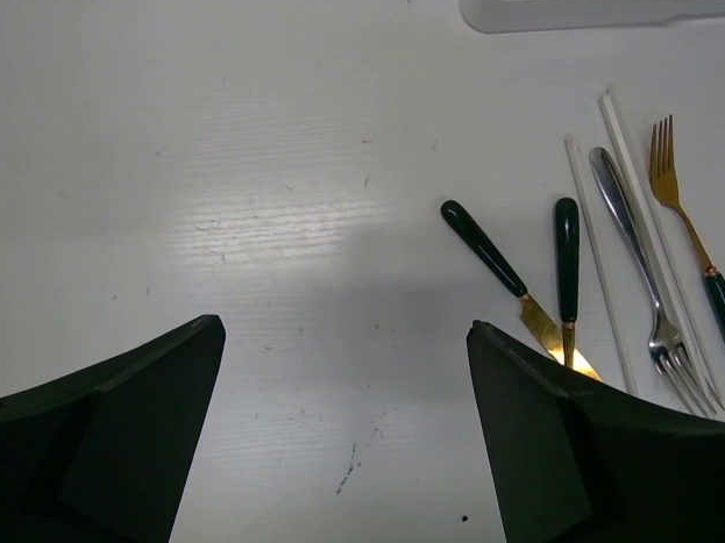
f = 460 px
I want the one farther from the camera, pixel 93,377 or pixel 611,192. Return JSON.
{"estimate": "pixel 611,192"}
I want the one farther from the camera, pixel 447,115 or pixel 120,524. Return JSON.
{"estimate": "pixel 447,115"}
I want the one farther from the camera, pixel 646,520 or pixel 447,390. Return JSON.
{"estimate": "pixel 447,390"}
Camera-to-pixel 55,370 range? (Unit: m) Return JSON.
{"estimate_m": 0.313}
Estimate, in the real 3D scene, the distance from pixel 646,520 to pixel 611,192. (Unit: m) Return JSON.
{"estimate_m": 0.293}
